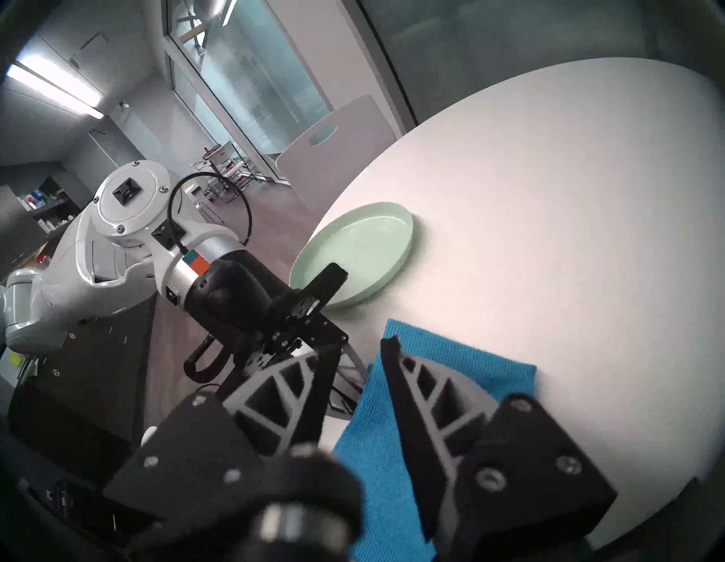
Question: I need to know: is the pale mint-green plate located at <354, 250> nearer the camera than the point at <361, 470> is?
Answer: no

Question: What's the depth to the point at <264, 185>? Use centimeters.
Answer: roughly 434.0 centimeters

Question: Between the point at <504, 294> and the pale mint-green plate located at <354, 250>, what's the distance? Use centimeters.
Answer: roughly 21.1 centimeters

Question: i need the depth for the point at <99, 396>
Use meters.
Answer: roughly 1.500 meters

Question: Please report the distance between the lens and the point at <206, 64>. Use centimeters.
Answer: roughly 265.3 centimeters

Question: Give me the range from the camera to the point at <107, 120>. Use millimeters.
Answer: roughly 4095 millimeters

